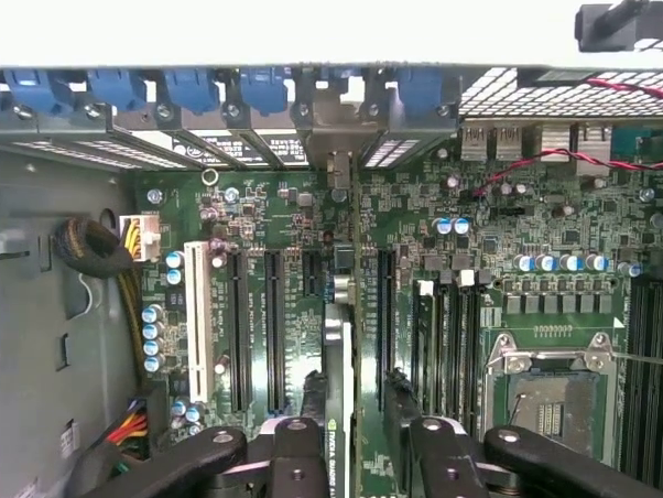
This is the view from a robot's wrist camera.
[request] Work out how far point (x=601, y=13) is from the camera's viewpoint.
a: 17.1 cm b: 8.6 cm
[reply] b
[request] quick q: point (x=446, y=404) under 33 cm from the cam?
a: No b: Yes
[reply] b
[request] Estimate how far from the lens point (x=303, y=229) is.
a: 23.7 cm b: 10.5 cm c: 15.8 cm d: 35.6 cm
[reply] a
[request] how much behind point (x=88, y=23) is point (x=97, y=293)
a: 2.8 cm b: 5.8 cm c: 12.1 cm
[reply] c
